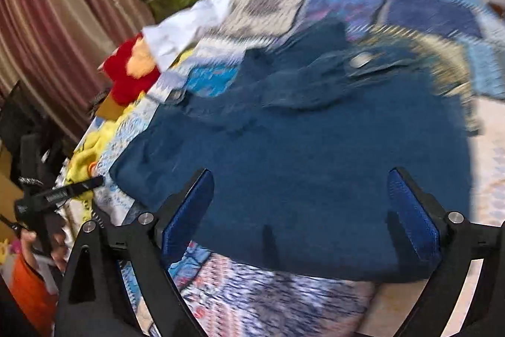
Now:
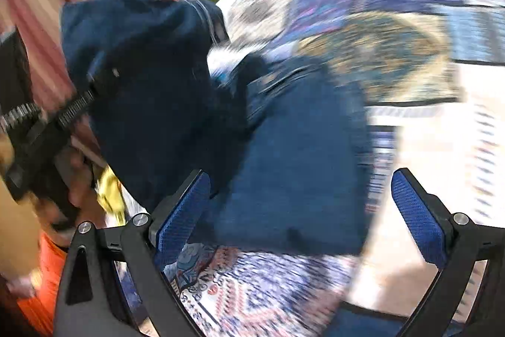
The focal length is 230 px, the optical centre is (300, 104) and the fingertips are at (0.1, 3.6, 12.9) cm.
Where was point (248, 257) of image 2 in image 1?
[243, 281]
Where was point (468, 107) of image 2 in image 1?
[486, 140]
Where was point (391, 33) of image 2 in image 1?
[414, 54]
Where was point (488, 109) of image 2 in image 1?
[501, 144]
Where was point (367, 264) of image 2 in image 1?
[384, 296]
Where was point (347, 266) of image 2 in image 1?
[362, 297]
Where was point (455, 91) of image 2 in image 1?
[473, 122]
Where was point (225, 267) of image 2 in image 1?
[213, 288]
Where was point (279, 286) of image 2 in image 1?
[283, 315]
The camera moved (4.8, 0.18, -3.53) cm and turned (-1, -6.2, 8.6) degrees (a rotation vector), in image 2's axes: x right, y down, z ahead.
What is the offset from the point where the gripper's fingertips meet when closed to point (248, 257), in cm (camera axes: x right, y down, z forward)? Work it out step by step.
Match in image 1: (243, 281)
Lens distortion: too large to triangulate
Estimated depth ~ 21.3 cm
Right of the camera ~ -5.9 cm
Down from the camera ~ 17.3 cm
Offset = (right, down, depth) - fingertips = (-5.9, 17.3, 21.3) - (0.1, 3.6, 12.9) = (-6.0, 13.7, 8.4) cm
Would the fingertips close on that exact spot? no
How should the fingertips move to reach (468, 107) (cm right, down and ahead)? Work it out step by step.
Match in image 1: (486, 140)
Lens distortion: too large to triangulate
Estimated depth ~ 20.4 cm
Right of the camera ~ 18.6 cm
Down from the camera ~ 0.3 cm
Offset = (right, down, depth) - fingertips = (18.6, 0.3, 20.4) - (0.1, 3.6, 12.9) = (18.5, -3.3, 7.5) cm
Would the fingertips close on that exact spot? no
